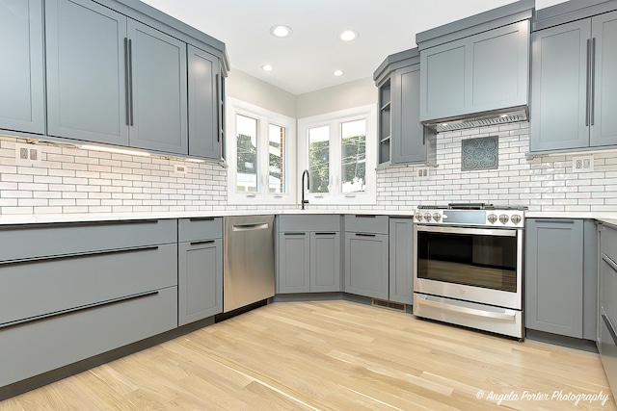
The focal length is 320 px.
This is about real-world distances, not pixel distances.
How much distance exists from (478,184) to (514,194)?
33cm

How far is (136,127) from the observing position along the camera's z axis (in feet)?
7.85

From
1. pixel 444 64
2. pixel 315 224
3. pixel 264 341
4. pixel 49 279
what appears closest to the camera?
pixel 49 279

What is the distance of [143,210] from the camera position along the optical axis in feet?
9.22

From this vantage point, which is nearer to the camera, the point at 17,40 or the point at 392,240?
the point at 17,40

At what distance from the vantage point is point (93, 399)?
170cm

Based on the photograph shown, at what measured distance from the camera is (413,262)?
301 centimetres

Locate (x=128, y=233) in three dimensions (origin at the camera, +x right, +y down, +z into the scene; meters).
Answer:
(-1.21, 0.19, 2.14)

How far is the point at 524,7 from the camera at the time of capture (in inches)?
96.7

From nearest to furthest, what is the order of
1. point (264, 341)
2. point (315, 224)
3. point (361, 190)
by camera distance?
point (264, 341), point (315, 224), point (361, 190)

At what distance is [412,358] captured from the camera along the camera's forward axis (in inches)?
84.1

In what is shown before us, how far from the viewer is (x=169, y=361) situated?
6.97ft

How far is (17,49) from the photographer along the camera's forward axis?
6.05 ft

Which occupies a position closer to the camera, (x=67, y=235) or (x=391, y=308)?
(x=67, y=235)

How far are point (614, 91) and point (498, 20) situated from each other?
39.2 inches

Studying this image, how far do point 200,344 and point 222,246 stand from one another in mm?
792

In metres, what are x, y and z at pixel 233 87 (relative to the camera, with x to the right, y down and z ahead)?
(-0.88, -1.40, 3.76)

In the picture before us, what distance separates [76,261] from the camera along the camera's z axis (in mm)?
1904

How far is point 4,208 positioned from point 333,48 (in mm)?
3020

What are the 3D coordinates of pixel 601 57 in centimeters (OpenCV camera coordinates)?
(216, -110, 236)

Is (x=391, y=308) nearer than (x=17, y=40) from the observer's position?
No

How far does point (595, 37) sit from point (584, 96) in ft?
1.41

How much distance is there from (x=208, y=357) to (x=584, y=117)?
3.28 metres
